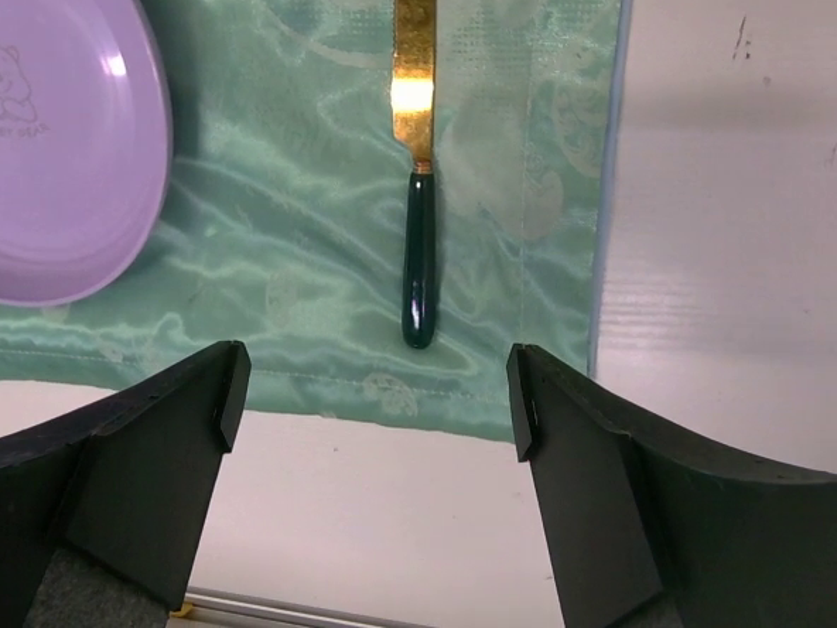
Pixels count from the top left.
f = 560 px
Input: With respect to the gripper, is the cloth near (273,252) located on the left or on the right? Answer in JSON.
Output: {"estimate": "left"}
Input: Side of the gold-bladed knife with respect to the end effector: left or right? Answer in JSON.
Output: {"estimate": "right"}
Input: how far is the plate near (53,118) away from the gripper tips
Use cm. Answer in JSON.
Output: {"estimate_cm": 20.2}
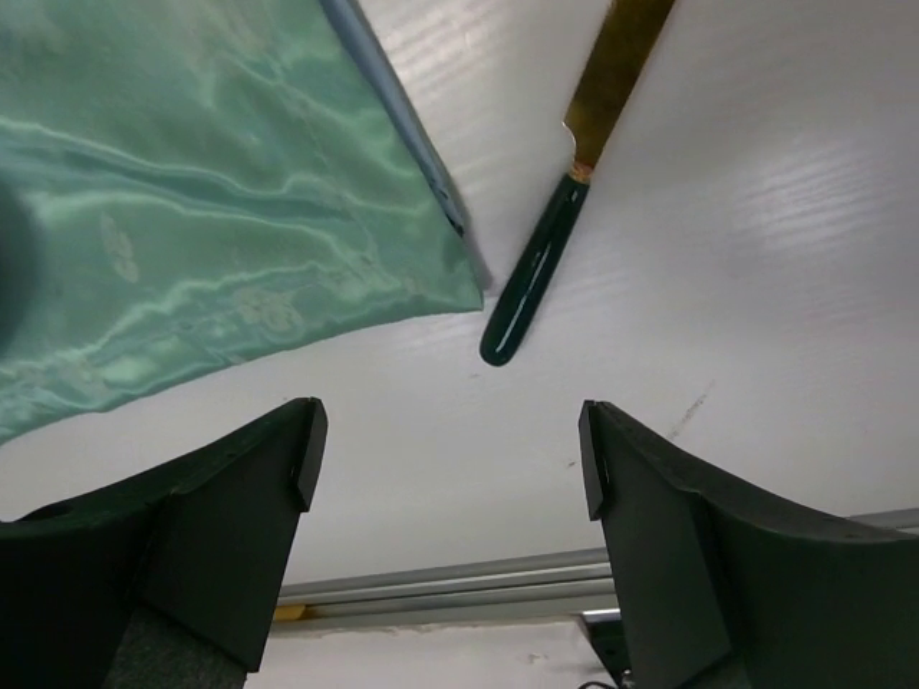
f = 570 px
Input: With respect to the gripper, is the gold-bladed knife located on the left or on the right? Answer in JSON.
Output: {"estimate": "right"}
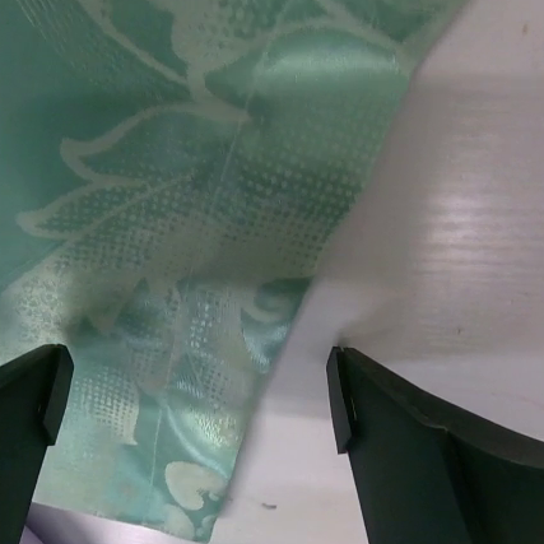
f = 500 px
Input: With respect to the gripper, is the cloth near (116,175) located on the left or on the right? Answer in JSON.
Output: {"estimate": "left"}
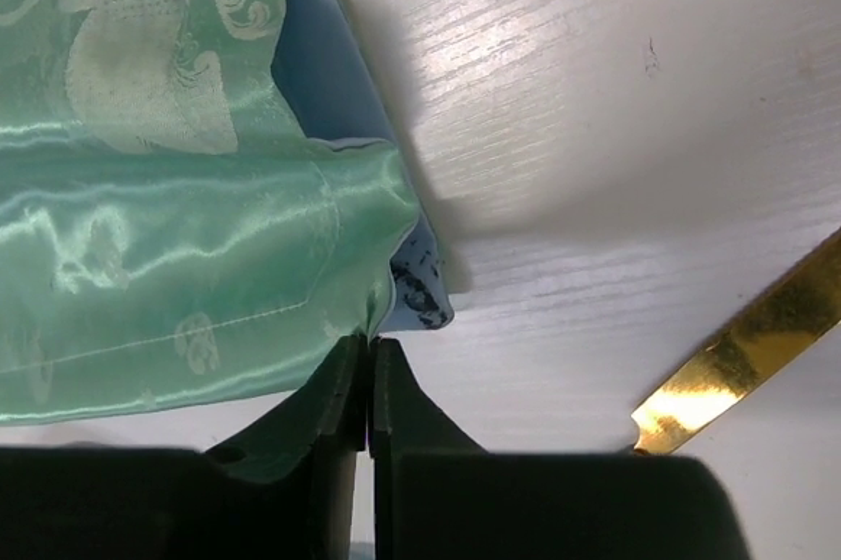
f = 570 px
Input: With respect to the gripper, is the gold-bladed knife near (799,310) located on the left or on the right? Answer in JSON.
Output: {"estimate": "right"}
